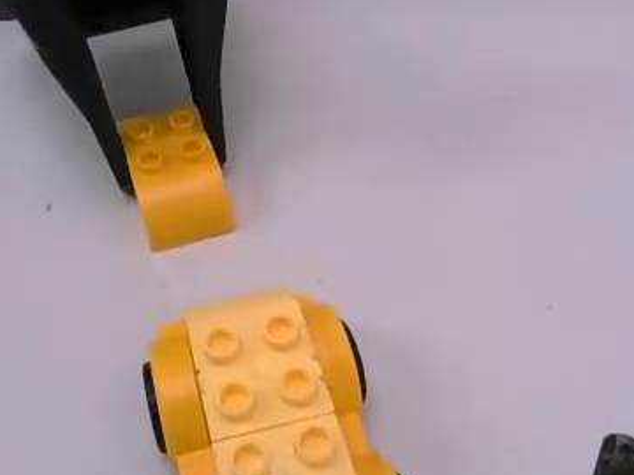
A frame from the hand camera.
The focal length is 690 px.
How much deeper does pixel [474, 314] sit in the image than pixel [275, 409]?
About 6.7 cm
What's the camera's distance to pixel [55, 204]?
About 25.8 cm
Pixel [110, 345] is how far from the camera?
About 22.3 cm
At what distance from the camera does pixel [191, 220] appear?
About 24.5 cm
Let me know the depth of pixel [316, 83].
About 30.7 cm
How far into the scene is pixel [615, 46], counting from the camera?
About 33.1 cm
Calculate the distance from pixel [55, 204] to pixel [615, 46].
About 26.1 cm
